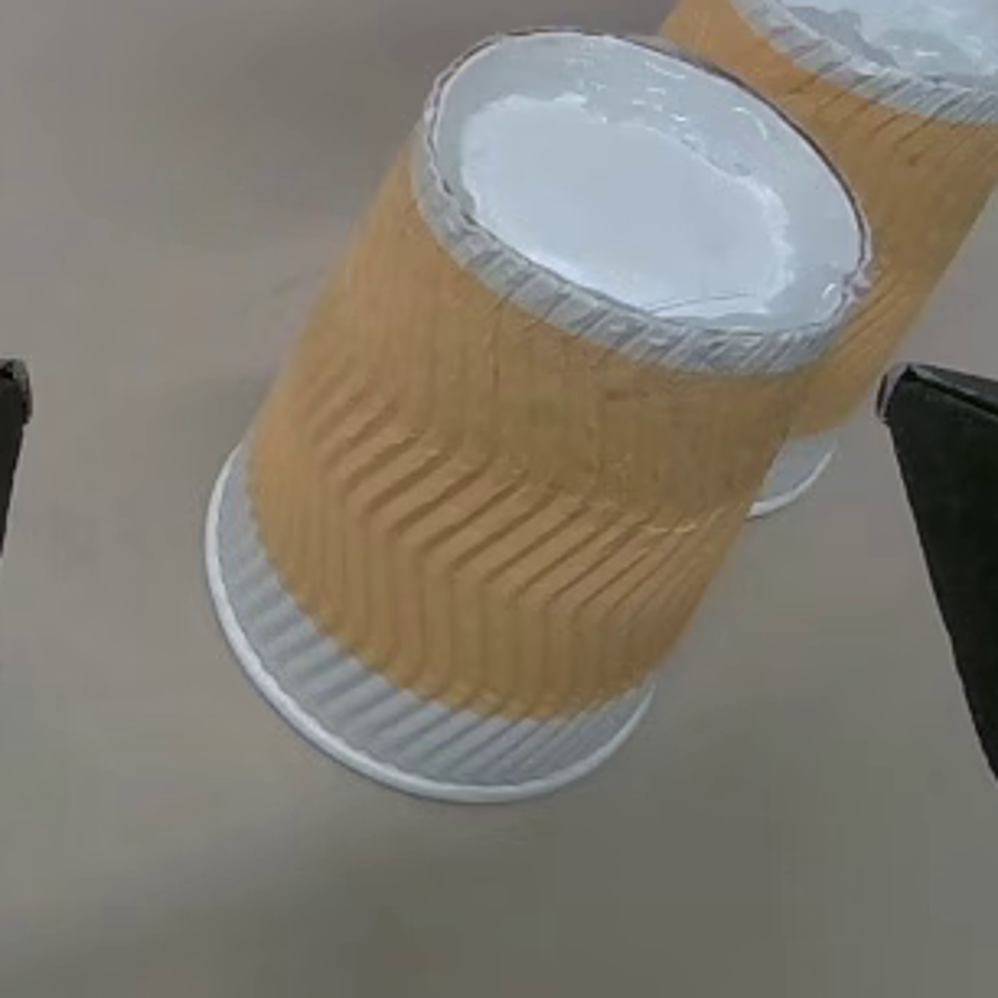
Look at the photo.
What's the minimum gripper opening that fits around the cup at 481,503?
6 cm or so.

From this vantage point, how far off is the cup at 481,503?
Somewhere near 14 cm.

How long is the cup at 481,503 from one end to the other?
10 cm end to end.

